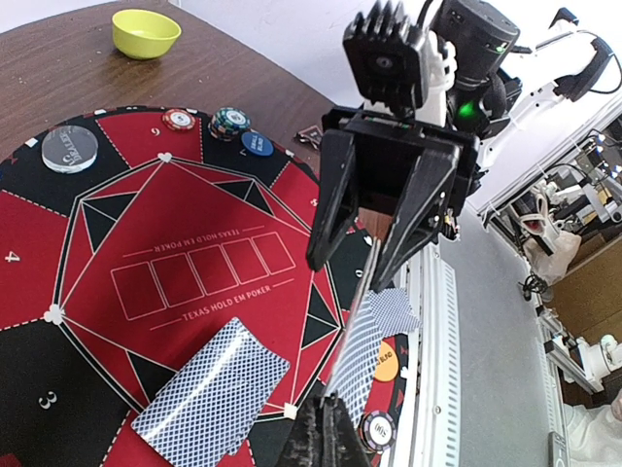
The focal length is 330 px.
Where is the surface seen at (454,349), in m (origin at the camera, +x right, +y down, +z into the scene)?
(0.192, 0.153, 0.426)

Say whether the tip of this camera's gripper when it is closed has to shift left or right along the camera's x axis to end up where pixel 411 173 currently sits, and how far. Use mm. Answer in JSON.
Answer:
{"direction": "right", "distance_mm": 47}

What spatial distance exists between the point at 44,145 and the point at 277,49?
571mm

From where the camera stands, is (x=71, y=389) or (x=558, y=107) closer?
(x=71, y=389)

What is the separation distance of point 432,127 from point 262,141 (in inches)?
11.90

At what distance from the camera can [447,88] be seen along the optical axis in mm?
161

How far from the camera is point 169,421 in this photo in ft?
0.59

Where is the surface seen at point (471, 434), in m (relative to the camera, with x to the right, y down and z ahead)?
(0.201, 0.253, 0.352)

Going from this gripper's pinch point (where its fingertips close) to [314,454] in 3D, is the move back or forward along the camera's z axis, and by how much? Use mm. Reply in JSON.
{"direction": "back", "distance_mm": 28}

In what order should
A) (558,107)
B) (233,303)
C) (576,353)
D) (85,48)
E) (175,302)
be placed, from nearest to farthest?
(175,302) → (233,303) → (85,48) → (558,107) → (576,353)

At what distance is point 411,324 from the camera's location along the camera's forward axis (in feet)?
1.30

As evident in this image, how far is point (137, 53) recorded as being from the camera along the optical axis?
373 millimetres

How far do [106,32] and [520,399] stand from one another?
3.124 feet

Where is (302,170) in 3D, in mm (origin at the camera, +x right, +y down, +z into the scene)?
(-25, -103, 457)

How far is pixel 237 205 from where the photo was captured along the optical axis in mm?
351

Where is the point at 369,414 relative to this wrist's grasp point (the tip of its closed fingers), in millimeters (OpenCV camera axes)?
(44, 103, 174)

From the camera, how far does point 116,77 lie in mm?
348

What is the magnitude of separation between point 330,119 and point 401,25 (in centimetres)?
9.9

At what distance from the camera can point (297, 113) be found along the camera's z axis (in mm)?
555

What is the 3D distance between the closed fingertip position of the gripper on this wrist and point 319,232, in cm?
9.7

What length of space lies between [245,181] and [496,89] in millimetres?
287

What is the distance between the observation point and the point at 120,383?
0.19 m

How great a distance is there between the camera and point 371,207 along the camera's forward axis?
0.23 metres

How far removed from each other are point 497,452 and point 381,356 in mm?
258

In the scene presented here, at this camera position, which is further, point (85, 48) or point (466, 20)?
point (85, 48)

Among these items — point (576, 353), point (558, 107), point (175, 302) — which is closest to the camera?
point (175, 302)

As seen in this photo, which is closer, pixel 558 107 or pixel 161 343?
pixel 161 343
